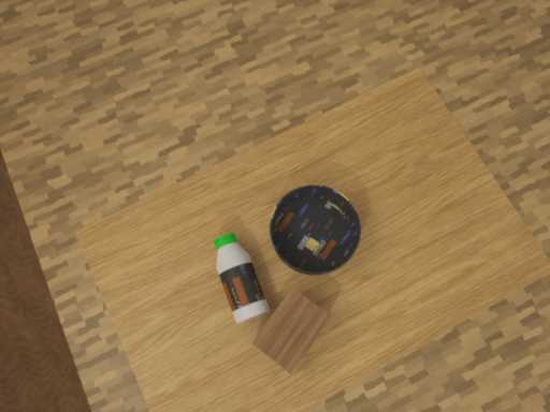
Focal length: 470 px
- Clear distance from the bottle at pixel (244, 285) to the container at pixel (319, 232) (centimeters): 3cm
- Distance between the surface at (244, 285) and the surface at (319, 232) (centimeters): 13cm
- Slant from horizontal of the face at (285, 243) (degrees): 0°
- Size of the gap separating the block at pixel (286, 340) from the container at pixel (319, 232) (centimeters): 2cm
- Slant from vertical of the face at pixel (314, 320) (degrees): 90°
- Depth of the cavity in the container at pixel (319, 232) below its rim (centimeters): 4cm
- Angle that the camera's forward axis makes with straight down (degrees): 15°
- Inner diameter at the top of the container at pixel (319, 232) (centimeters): 11cm
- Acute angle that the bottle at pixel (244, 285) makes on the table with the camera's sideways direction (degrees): 69°
